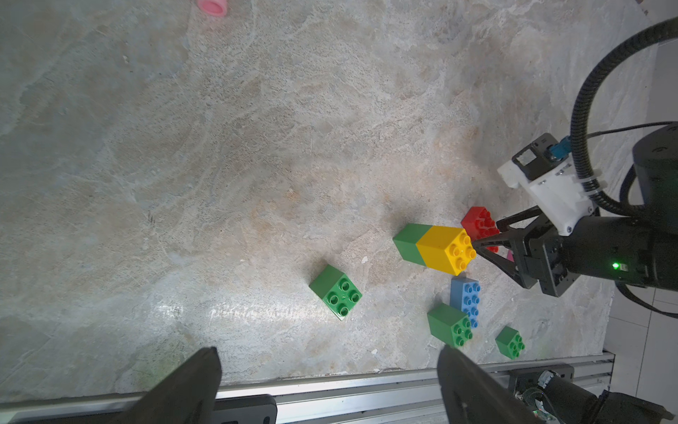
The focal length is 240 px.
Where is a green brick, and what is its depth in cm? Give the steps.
Pixel: (335, 289)
Edges: (320, 273), (352, 307)
Size in pixels = sqrt((352 - 320)**2 + (307 - 273)**2) = 47 px
Real size ~ 4.3 cm
Depth = focal length * real size / size in pixels = 240 * 4.3 / 47 = 22.0 cm
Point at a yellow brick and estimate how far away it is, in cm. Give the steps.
Pixel: (446, 249)
Edges: (425, 263), (467, 236)
Size in pixels = sqrt((467 - 425)**2 + (263 - 236)**2) = 50 px
Real size ~ 4.9 cm
Depth = focal length * real size / size in pixels = 240 * 4.9 / 50 = 23.5 cm
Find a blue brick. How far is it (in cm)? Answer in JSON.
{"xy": [464, 287], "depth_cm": 31.5}
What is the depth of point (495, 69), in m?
0.335
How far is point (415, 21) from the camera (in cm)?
27.5
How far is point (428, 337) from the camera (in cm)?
32.1
